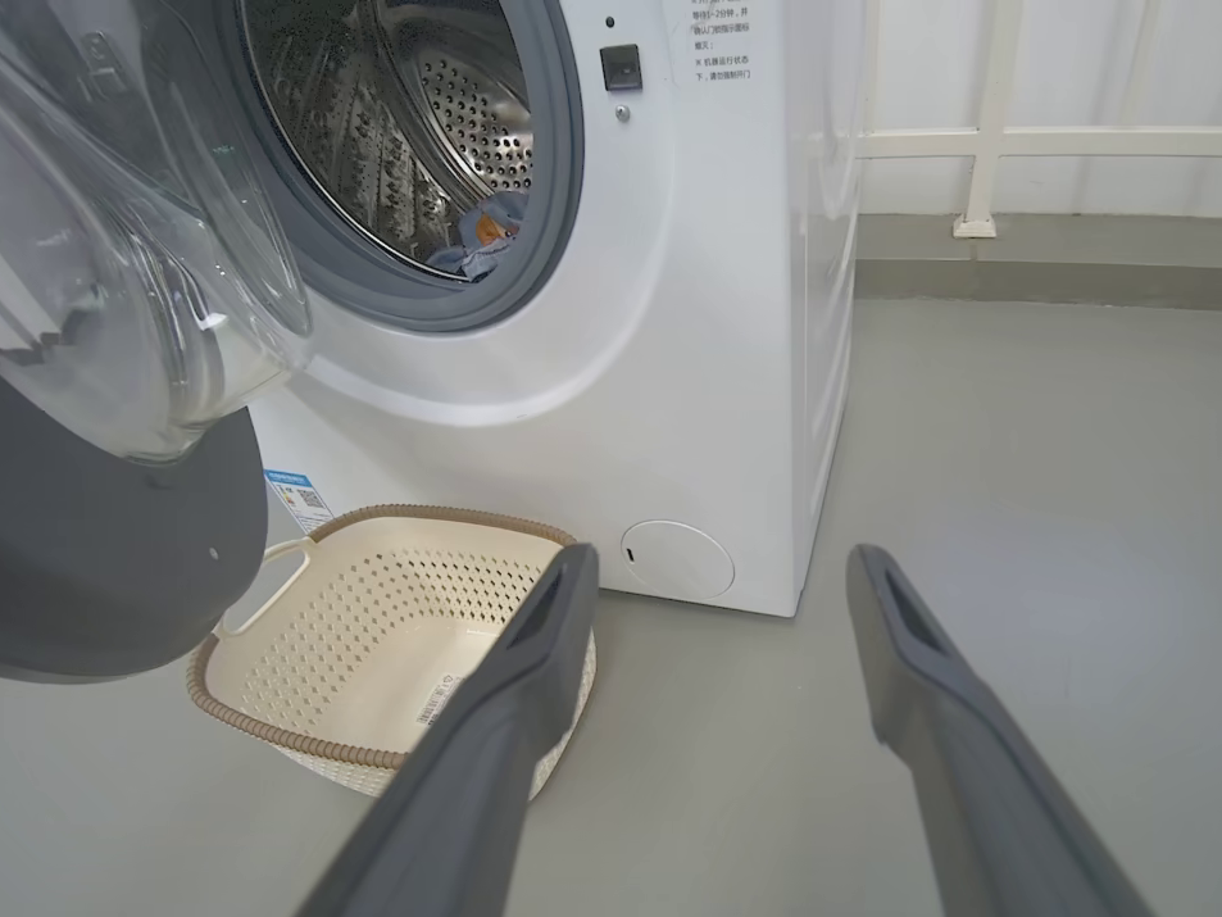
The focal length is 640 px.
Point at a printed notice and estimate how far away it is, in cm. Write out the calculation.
Pixel: (721, 40)
Endpoints: (671, 43), (752, 43)
Apparent size = 752 - 671 = 81 px
True size ≈ 3.9 cm
Depth = focal length × true size / apparent size = 640 × 3.9 / 81 = 30.8 cm
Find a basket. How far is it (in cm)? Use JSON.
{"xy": [339, 668], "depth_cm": 57.3}
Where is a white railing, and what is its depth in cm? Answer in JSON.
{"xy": [989, 143], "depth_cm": 100.7}
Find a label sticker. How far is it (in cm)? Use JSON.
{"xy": [294, 489], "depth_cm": 65.7}
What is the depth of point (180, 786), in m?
0.527
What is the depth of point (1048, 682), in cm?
51.2
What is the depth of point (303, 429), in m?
0.584
